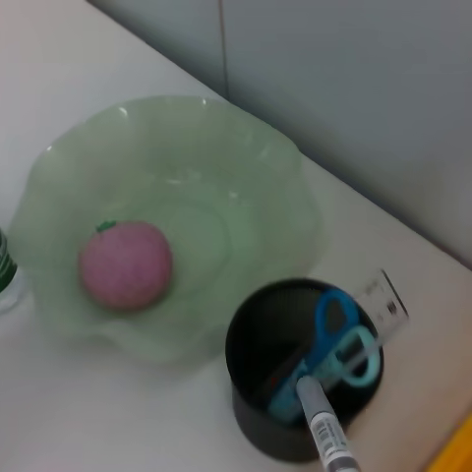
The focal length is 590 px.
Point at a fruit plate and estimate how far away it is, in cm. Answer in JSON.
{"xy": [192, 166], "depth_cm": 49.4}
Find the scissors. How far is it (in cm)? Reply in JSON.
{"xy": [321, 363], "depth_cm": 33.6}
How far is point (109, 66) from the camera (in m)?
0.576
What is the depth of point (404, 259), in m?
0.457
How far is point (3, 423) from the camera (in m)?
0.407
